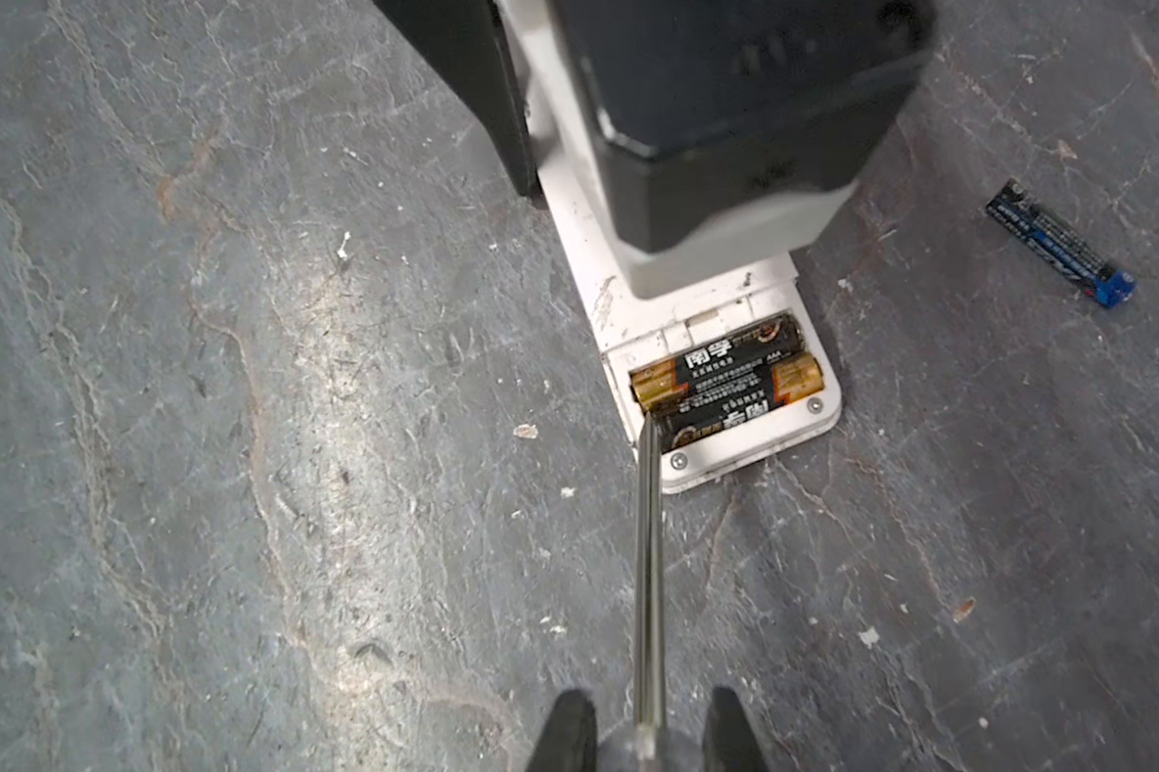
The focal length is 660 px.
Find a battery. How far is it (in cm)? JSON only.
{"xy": [1027, 219], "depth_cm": 18.4}
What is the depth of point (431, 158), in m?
0.20
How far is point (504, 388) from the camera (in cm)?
18.2
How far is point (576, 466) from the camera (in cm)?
17.7
